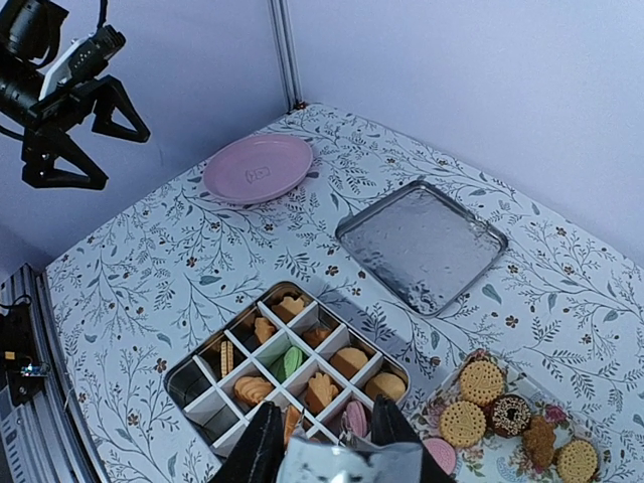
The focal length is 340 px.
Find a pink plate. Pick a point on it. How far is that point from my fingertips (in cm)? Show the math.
Where the fingertips would meet: pixel (328, 414), depth ~ 9.3 cm
Pink plate: pixel (256, 168), depth ~ 60.6 cm
Ahead = object depth - fingertip depth = 60.6 - 9.3 = 51.3 cm
Right of the fingertips ~ -12.4 cm
Down from the fingertips ~ -18.1 cm
Total distance = sqrt(ahead**2 + right**2 + down**2) = sqrt(51.3**2 + (-12.4)**2 + (-18.1)**2) = 55.8 cm
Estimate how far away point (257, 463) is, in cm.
6.2
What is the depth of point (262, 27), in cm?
65.6
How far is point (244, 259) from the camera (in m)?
0.470
